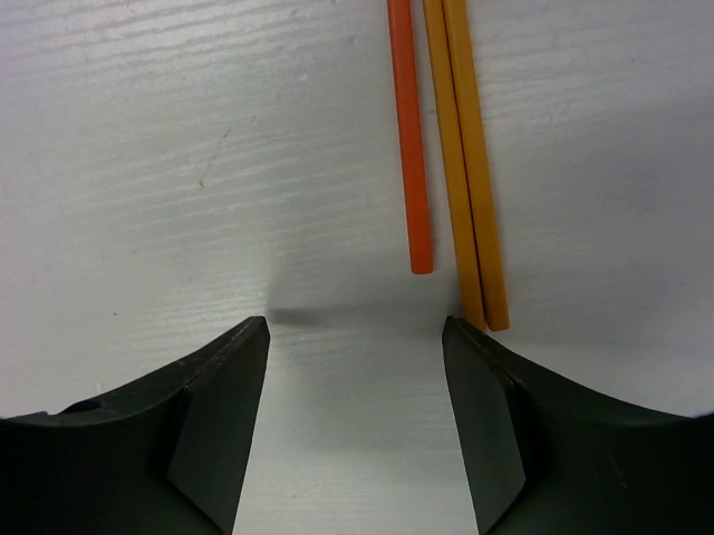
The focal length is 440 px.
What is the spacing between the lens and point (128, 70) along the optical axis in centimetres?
12.9

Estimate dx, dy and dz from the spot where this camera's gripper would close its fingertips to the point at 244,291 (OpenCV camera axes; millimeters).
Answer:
(-37, -12, 2)

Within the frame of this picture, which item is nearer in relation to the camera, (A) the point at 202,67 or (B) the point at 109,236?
(A) the point at 202,67

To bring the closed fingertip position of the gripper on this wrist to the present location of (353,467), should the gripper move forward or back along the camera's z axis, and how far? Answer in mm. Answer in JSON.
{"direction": "forward", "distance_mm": 24}

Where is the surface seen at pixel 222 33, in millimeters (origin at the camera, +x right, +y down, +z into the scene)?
(-37, -65, 123)

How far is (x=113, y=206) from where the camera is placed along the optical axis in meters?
0.145

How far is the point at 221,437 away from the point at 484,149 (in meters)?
0.102

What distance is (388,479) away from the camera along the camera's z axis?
0.173m

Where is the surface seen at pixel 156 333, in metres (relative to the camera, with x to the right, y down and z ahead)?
(-0.072, 0.025, 0.161)

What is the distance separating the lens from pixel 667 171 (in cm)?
12.3

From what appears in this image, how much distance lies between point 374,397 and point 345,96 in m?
0.103

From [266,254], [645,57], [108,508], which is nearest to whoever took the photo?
[108,508]

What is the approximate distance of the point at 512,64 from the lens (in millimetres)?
118

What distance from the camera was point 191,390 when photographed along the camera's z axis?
85 mm

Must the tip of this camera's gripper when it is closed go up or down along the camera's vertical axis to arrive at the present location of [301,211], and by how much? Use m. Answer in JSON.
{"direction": "up", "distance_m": 0.038}

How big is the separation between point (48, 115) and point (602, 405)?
167mm

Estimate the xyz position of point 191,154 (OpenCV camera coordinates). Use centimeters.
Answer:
(-5.0, -3.5, 13.6)

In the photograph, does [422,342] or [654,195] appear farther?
[422,342]

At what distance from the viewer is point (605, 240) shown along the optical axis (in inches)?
5.17

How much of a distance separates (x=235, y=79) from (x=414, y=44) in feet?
0.170

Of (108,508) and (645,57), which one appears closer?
(108,508)

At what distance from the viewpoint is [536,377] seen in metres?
0.089

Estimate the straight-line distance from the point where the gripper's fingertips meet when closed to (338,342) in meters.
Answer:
0.009

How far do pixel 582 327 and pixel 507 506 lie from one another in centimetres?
7.7

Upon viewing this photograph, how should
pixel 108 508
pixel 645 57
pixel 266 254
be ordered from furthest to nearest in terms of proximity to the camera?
1. pixel 266 254
2. pixel 645 57
3. pixel 108 508

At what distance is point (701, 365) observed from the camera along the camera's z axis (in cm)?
14.2

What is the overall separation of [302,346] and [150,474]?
3.52 inches
